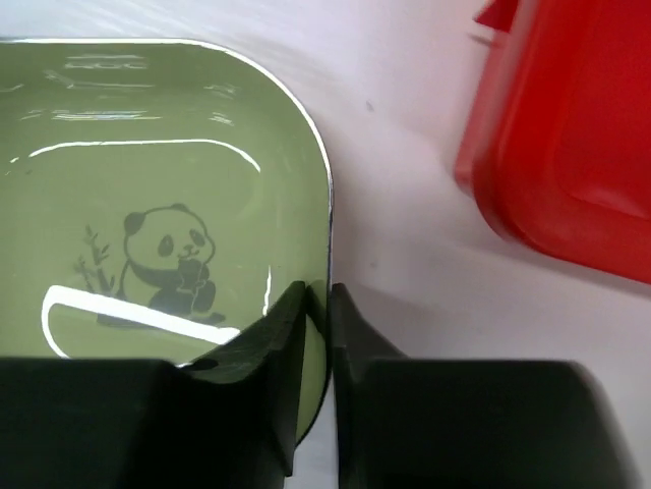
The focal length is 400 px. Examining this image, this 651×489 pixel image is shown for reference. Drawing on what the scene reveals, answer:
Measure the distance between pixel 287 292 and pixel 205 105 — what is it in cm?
7.9

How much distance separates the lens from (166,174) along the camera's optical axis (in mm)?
153

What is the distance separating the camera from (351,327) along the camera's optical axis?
0.323ft

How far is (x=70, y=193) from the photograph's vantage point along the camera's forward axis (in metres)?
0.152

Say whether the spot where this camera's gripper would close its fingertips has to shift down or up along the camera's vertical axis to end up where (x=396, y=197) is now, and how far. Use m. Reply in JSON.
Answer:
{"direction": "up", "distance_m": 0.037}

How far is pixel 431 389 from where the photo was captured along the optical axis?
32mm

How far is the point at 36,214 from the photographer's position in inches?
5.97

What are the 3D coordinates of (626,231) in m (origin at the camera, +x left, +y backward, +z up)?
(-0.070, -0.095, 0.002)

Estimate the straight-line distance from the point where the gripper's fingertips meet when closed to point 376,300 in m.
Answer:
0.027

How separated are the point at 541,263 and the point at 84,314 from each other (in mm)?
186

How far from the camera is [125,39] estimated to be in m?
0.143

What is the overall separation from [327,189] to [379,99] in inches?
1.60

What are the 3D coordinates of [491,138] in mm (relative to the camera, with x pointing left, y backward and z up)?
(-34, -86, 22)

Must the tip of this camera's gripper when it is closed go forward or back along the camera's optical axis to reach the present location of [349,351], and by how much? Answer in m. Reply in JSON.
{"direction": "back", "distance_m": 0.067}

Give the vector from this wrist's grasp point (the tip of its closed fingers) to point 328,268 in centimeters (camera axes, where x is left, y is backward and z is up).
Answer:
(-0.3, -0.1, 0.9)

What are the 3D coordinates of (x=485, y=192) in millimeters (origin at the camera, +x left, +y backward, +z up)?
(-33, -87, 11)

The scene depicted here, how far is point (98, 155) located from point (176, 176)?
30 mm

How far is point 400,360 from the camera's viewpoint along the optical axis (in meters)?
0.034

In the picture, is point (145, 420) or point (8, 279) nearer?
point (145, 420)

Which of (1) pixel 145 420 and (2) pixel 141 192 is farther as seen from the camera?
(2) pixel 141 192

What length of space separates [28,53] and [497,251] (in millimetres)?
188

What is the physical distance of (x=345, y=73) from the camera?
0.494 feet

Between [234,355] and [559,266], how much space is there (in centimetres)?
14.3

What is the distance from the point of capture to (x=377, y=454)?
0.095 feet
